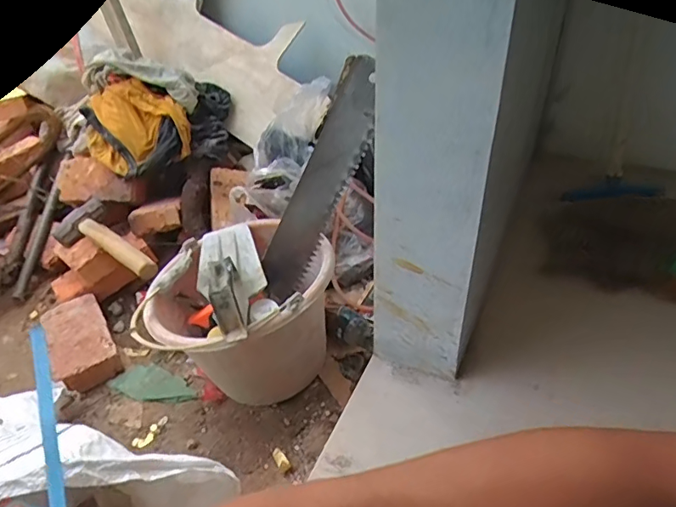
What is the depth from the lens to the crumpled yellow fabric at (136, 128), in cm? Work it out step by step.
Edge pixels: (87, 128), (192, 129)
True size across the line of sight: about 22.4 cm
Apparent size = sqrt((192 - 87)^2 + (129 - 128)^2) = 105 px
Focal length: about 500 px
Distance = focal length * true size / apparent size = 500 * 22.4 / 105 = 106.7 cm
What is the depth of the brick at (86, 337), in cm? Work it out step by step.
Edge pixels: (59, 304), (93, 388)
True size across the line of sight: about 16.2 cm
Apparent size = sqrt((93 - 59)^2 + (388 - 304)^2) = 91 px
Distance = focal length * true size / apparent size = 500 * 16.2 / 91 = 89.0 cm
